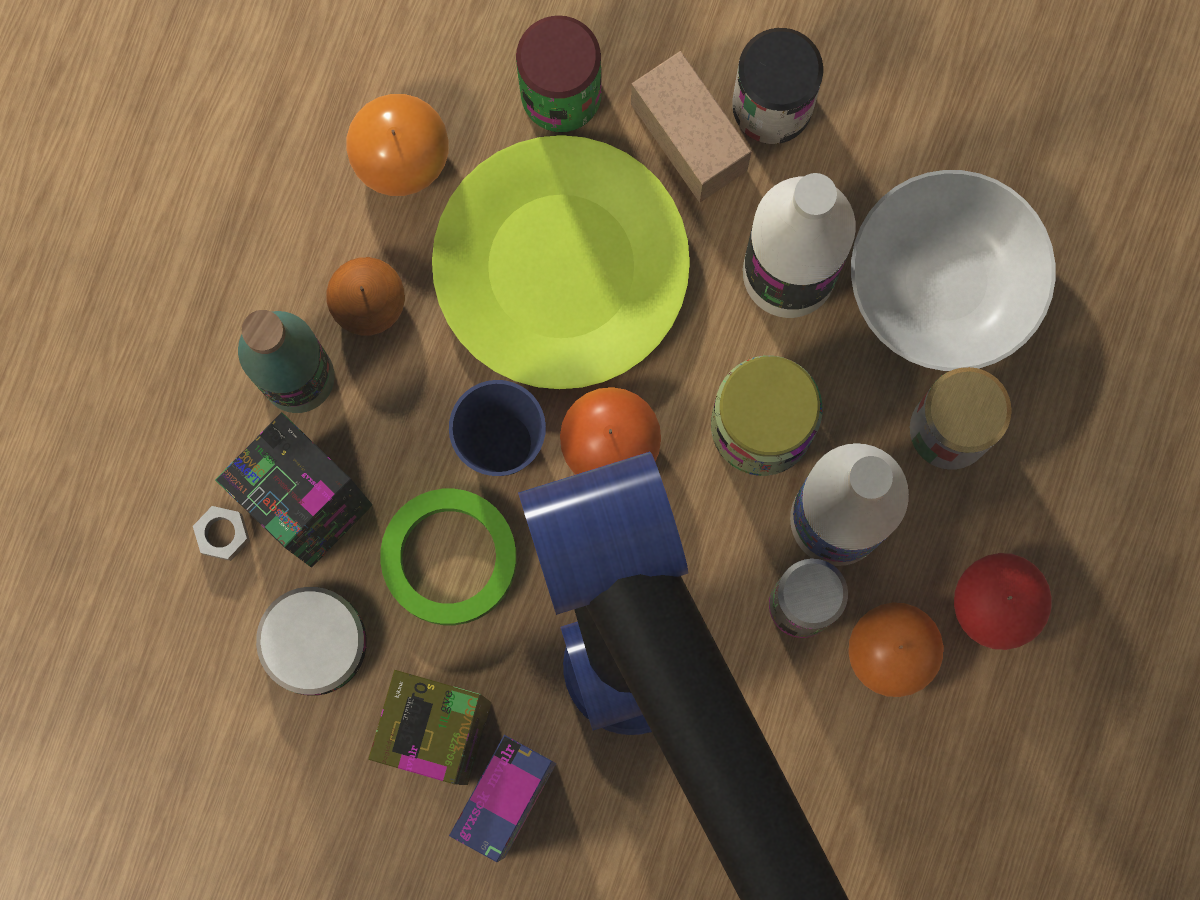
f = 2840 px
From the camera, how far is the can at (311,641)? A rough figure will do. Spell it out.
two hundred twenty-three centimetres
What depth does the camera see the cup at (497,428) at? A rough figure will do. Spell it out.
two hundred twenty-eight centimetres
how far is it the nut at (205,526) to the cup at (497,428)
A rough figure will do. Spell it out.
twenty-five centimetres
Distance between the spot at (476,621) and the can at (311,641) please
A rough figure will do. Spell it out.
thirteen centimetres
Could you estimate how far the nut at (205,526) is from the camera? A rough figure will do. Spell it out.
two hundred twenty-six centimetres
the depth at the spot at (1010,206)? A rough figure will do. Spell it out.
two hundred twenty-seven centimetres
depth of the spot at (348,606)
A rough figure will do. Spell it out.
two hundred twenty-four centimetres
